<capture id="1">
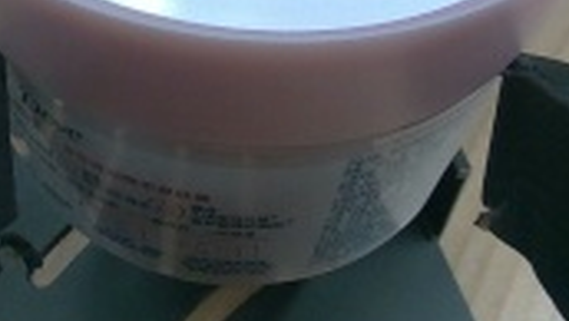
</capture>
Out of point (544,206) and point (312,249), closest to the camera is point (544,206).
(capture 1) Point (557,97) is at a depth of 8.2 cm.
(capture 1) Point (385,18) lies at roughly 7.0 cm from the camera.
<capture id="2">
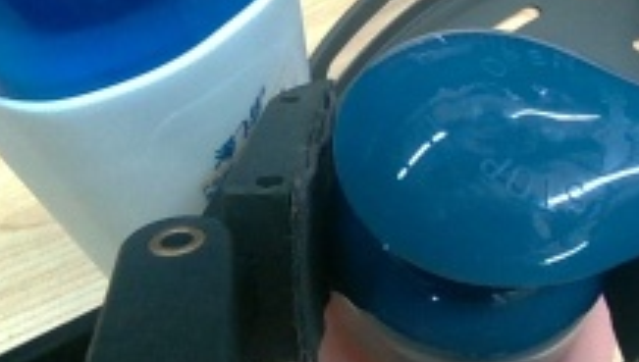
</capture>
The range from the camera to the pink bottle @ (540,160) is 6.7 cm.
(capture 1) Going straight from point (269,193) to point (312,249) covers 2.0 cm.
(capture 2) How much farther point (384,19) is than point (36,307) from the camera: 5.1 cm.
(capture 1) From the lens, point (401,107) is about 8.1 cm away.
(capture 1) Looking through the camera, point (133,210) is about 9.9 cm away.
